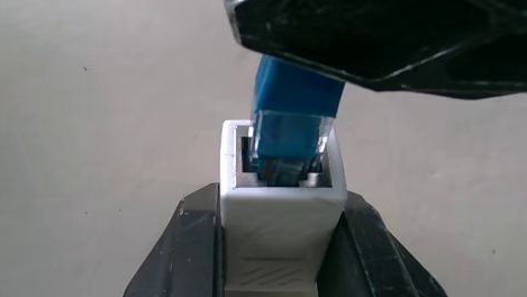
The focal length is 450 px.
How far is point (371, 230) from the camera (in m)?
0.075
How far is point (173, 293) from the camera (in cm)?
6.4
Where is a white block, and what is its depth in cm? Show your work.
Pixel: (279, 228)
Endpoints: (220, 205), (344, 205)
Size in pixels = 344 - 220 = 124 px
Real size: about 2.1 cm
Distance = focal length * real size / size in pixels = 450 * 2.1 / 124 = 7.6 cm
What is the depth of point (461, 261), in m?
0.109
